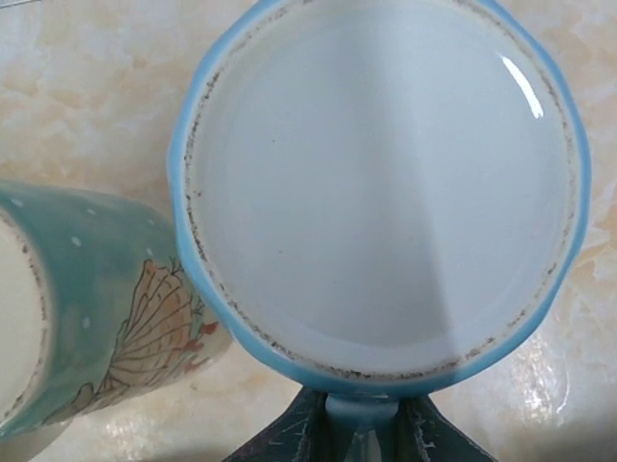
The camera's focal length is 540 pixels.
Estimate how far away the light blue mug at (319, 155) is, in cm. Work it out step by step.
Actual size ~ 7.6 cm
Edges: (208, 54), (523, 340)
Size in pixels = sqrt((523 - 208)**2 + (340 - 54)**2) = 425 px
Depth = focal length * actual size / size in pixels = 540 * 7.6 / 425 = 9.7 cm
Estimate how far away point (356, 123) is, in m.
0.10
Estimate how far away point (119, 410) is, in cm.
27.8
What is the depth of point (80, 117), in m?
0.27
